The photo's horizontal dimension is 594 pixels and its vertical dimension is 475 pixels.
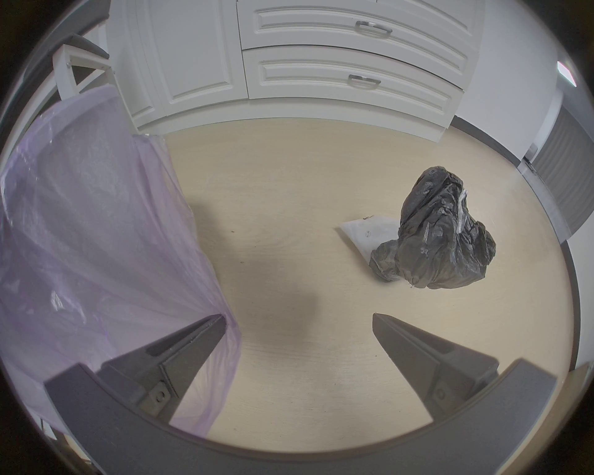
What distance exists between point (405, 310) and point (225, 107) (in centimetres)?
82.1

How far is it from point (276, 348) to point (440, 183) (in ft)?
0.814

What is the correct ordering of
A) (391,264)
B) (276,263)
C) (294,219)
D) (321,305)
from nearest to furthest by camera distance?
(391,264)
(321,305)
(276,263)
(294,219)

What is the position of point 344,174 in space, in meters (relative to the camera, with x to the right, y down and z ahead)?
(0.108, -0.144, 0.343)

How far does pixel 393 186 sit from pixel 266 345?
395mm

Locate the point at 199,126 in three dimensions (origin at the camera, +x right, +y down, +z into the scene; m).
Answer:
(-0.425, -0.485, 0.546)

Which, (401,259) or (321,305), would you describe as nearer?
(401,259)

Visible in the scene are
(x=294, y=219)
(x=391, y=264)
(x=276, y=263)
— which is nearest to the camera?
(x=391, y=264)

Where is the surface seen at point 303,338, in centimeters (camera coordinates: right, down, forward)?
(0.9, 12.8, 18.4)

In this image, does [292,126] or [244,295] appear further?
[292,126]

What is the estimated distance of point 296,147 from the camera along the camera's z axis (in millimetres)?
405

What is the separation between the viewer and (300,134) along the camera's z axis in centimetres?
45.3

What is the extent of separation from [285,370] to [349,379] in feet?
0.267

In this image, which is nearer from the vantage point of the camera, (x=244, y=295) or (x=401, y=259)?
(x=401, y=259)

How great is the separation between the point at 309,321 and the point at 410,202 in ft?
0.592

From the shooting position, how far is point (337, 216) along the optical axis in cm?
28.1

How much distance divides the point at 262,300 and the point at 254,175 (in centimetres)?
27.1

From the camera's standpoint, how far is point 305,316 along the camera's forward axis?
0.651 feet

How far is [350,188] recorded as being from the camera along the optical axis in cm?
32.0

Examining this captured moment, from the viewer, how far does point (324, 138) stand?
0.436 m

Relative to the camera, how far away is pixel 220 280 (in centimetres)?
22.6

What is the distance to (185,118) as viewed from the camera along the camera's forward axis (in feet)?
1.681

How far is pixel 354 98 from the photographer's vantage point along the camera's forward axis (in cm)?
43.3
